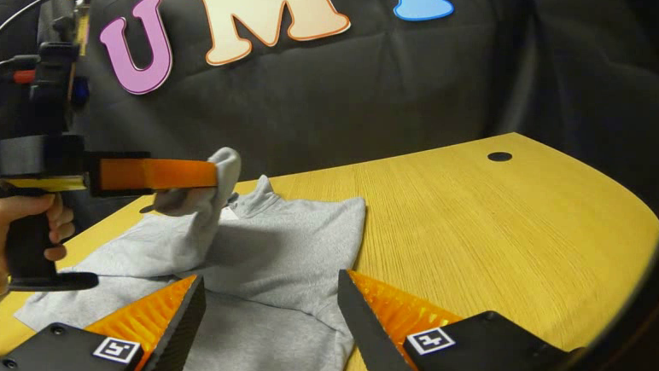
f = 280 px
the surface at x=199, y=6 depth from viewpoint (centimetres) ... 50.6
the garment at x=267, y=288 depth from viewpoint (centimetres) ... 27.9
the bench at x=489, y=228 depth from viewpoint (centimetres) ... 31.1
